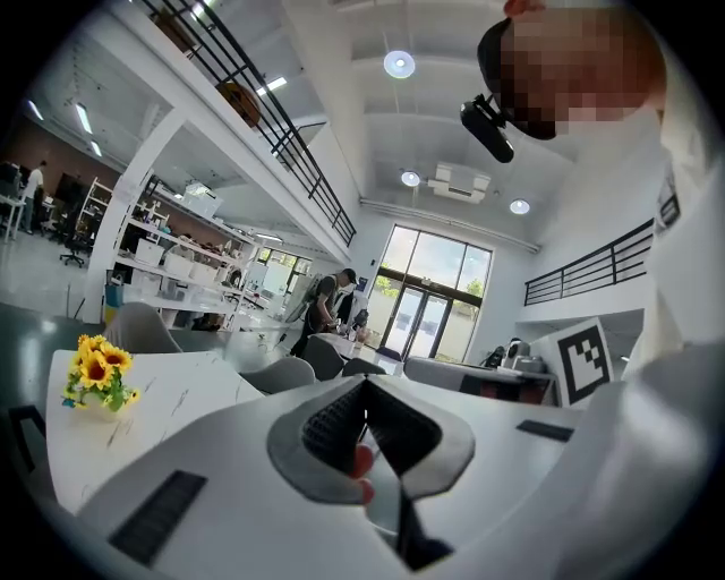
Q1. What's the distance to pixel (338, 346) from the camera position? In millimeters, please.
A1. 1828 mm.

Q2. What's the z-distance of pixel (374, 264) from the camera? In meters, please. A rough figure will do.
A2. 5.63 m.

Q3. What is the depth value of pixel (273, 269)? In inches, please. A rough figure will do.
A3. 268 in.

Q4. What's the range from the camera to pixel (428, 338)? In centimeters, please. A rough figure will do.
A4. 509 cm.

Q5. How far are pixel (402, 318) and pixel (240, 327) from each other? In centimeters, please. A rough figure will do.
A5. 450 cm.

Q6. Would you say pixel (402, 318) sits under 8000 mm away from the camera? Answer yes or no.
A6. Yes.

